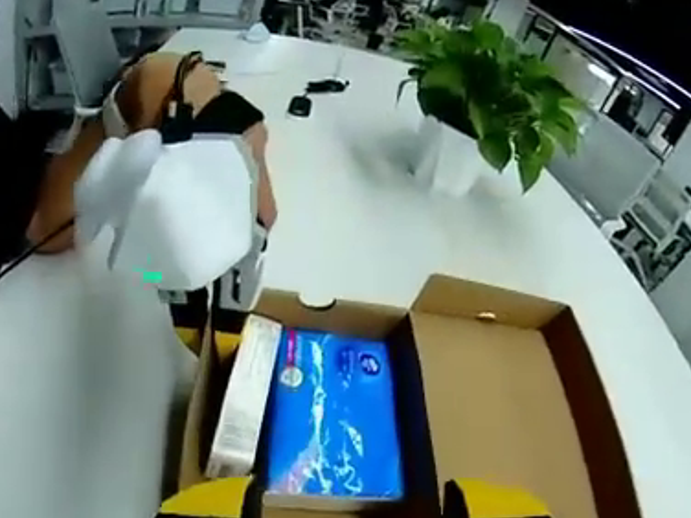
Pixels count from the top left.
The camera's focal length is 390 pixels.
With pixel x growing to the right, is the x of the blue tissue pack minus the x of the potted plant positive or negative? -> negative
In pixel coordinates, is x of the blue tissue pack minus x of the potted plant negative or positive? -> negative
Rejecting the object shown higher in the frame, which of the blue tissue pack or the potted plant would be chosen? -> the blue tissue pack
If they were exactly equal in size, which would fill less of the frame: the blue tissue pack or the potted plant? -> the potted plant
